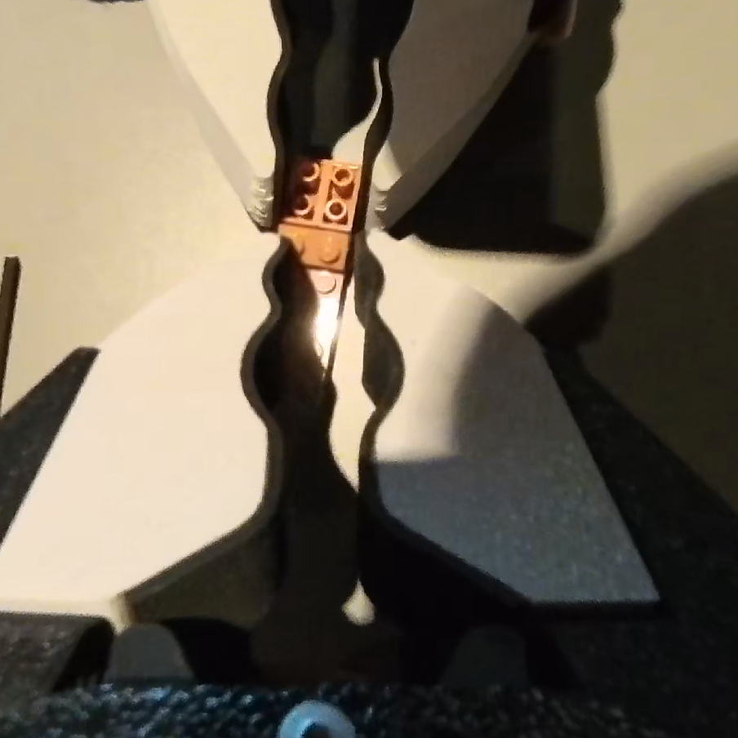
the surface at (468, 73) vs the brick at (327, 193) closest: The surface at (468, 73).
front-most of the long orange lego plate at (327, 258), the surface at (582, 569): The surface at (582, 569).
3D distance between the long orange lego plate at (327, 258) and the surface at (605, 140): 7.2 cm.
lens-to-surface at (576, 80) distance: 15.7 cm.
the surface at (344, 384) z distance from camera: 15.1 cm.
the surface at (634, 344) distance to camera: 15.1 cm.
estimated depth of the surface at (344, 42): 15.8 cm.
